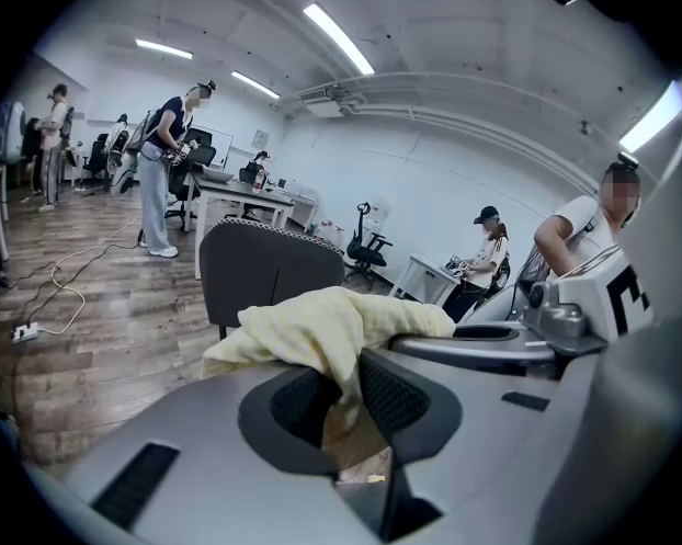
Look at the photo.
**Question:** Between the spot at pixel <356, 270> and the spot at pixel <490, 293>, which is further from where the shot was taken?
**Answer:** spot at pixel <356, 270>

**Question:** Depth to the spot at pixel <418, 184>, please. Answer in centimeters. Digits only.
**Answer:** 227

**Question:** Of the spot at pixel <407, 138> and the spot at pixel <219, 268>, is the latter farther from the camera? Yes or no?
**Answer:** no

**Question:** Find the depth of the spot at pixel <389, 179>. Answer in centimeters. Digits only.
**Answer:** 253

**Question:** Where along the depth axis is the spot at pixel <394, 206>, counting from the camera, in centimeters? Digits only.
**Answer:** 253

